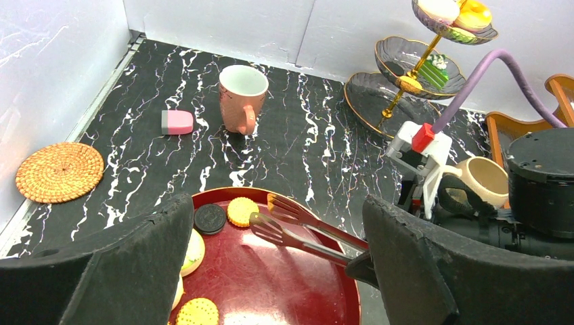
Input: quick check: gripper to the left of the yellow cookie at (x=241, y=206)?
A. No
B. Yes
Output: A. No
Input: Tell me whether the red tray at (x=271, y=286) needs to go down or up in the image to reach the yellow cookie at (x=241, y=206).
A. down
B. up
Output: B. up
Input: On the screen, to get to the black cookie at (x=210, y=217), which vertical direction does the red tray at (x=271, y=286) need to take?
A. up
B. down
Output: A. up
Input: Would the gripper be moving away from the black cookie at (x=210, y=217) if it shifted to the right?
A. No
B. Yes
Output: B. Yes
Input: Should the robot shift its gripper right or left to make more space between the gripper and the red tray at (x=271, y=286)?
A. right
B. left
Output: A. right
